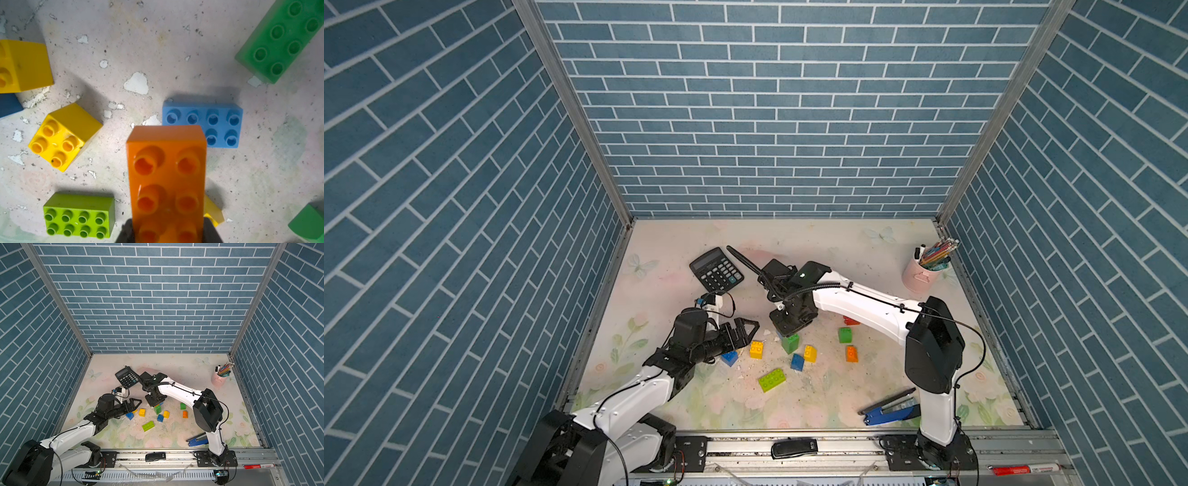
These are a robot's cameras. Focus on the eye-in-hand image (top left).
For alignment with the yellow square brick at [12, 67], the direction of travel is left.
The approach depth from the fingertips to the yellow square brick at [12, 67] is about 61 millimetres.
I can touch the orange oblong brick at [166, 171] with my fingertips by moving 0 millimetres right, 38 millimetres up and 5 millimetres back.
